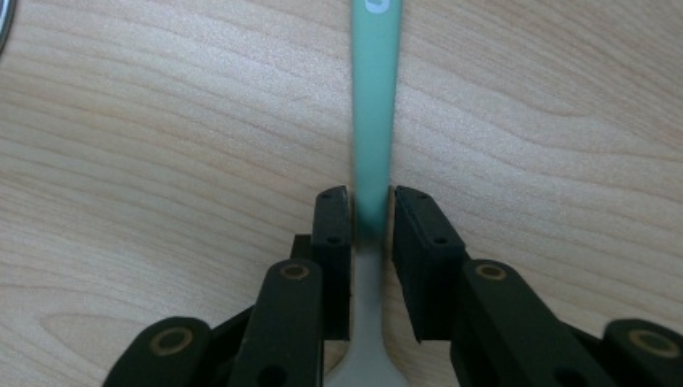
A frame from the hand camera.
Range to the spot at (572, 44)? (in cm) approx. 10.6 cm
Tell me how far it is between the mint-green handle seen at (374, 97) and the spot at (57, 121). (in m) approx. 0.103 m
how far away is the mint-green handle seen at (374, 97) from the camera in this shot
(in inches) approx. 3.4 in
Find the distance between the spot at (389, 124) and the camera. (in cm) approx. 9.4 cm
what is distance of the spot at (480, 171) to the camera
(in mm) approx. 111 mm
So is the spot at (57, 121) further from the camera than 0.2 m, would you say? no
